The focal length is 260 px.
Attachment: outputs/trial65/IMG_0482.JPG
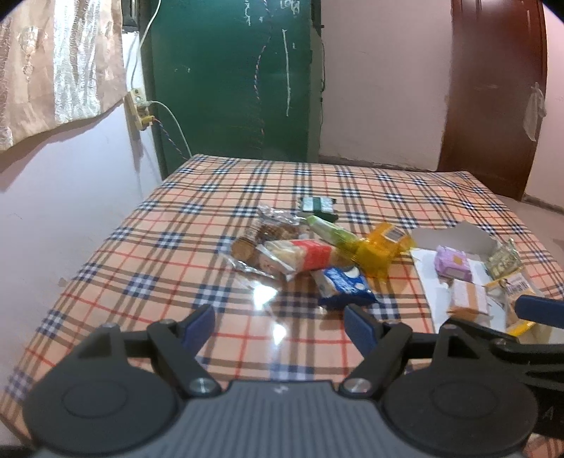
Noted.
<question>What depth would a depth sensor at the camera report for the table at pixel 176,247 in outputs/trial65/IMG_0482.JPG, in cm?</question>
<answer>Close to 36.3 cm.</answer>
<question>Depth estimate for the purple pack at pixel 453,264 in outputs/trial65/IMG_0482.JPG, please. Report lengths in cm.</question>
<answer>About 29.7 cm.</answer>
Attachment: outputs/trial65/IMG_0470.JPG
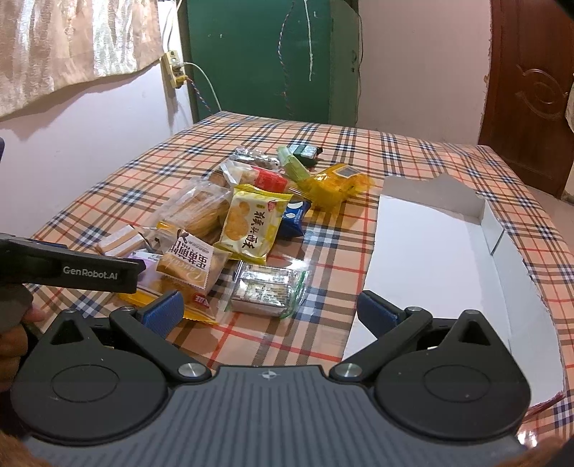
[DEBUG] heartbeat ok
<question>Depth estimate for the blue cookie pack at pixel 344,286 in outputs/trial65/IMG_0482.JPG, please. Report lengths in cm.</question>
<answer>26.9 cm.</answer>
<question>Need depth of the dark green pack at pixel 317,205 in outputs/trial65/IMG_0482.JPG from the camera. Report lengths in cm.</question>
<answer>Its depth is about 41.9 cm.</answer>
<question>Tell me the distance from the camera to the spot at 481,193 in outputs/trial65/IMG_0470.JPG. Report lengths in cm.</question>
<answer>The depth is 37.0 cm.</answer>
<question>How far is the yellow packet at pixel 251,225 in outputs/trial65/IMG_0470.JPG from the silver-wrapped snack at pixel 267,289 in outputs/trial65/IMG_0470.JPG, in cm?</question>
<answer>About 7.8 cm, straight-line.</answer>
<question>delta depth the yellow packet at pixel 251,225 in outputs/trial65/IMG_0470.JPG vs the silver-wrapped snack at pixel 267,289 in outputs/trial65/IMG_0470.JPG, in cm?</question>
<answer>By about 5.3 cm.</answer>
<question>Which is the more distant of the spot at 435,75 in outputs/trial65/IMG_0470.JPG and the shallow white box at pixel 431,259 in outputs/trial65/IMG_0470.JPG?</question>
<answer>The spot at 435,75 in outputs/trial65/IMG_0470.JPG lies farther out.</answer>
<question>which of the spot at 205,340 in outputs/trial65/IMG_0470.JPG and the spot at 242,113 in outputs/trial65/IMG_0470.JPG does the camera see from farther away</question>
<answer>The spot at 242,113 in outputs/trial65/IMG_0470.JPG is farther.</answer>
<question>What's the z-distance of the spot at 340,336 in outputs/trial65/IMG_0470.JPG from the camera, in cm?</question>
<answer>The camera is 19.4 cm from the spot at 340,336 in outputs/trial65/IMG_0470.JPG.</answer>
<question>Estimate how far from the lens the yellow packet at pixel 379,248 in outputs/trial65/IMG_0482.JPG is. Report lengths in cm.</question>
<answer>Roughly 30.6 cm from the viewpoint.</answer>
